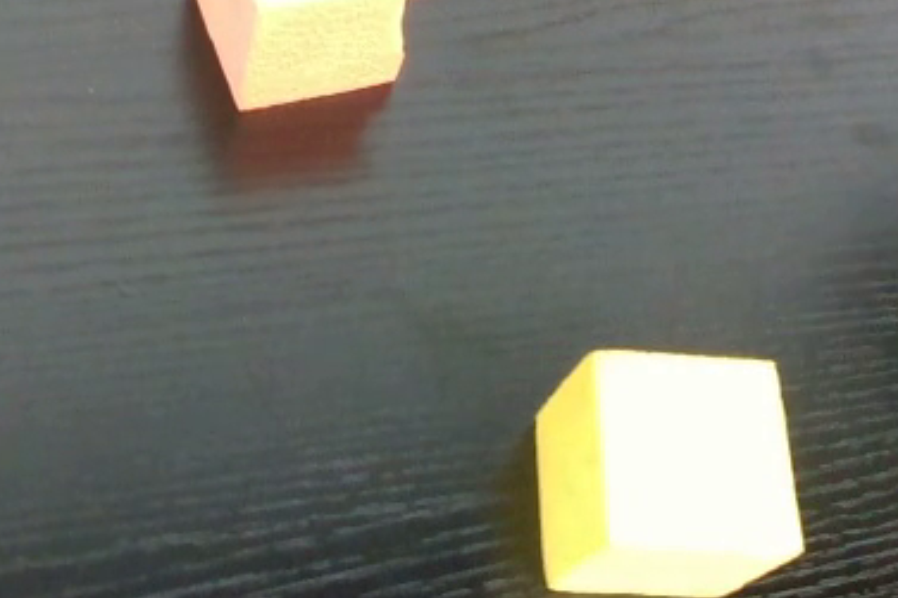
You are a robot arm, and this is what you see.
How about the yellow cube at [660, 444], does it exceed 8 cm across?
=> Nope.
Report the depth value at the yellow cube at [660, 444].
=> About 25.8 cm.
